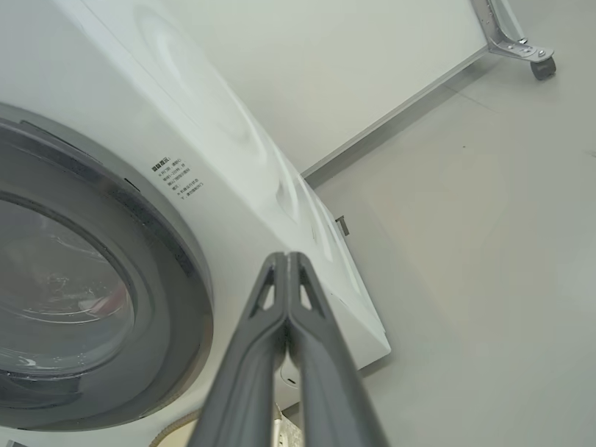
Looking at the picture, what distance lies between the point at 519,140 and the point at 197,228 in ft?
2.17

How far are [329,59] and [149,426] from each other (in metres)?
0.81

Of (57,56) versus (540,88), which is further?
(540,88)

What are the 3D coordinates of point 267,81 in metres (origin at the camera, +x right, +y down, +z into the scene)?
(-0.071, -0.330, 0.847)

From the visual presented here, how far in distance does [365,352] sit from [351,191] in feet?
1.62

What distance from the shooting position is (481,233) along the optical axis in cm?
63.1

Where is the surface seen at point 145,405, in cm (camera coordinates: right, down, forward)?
(-19.7, 23.6, 45.2)

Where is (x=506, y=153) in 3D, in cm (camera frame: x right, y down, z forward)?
(40.0, -13.5, 72.3)

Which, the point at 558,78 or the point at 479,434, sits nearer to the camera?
the point at 479,434

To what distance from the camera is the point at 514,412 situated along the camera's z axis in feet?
1.40

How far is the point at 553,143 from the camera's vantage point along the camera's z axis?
0.67 meters

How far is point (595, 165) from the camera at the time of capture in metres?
0.59

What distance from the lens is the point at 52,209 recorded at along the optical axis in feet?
1.03

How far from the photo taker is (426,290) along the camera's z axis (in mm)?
611

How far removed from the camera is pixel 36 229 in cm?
40.0

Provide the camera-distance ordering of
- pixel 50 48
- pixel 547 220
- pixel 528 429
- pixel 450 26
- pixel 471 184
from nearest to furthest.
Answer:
pixel 50 48, pixel 528 429, pixel 547 220, pixel 471 184, pixel 450 26

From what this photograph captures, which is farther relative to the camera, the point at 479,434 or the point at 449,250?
the point at 449,250

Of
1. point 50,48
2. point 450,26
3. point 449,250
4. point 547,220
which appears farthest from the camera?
point 450,26

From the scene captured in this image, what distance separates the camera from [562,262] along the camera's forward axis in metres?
0.52

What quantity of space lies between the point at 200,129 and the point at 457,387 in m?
0.45

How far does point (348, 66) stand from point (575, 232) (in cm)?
57.2

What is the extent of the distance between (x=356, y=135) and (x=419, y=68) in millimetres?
212

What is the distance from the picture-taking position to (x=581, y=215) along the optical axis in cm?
55.1
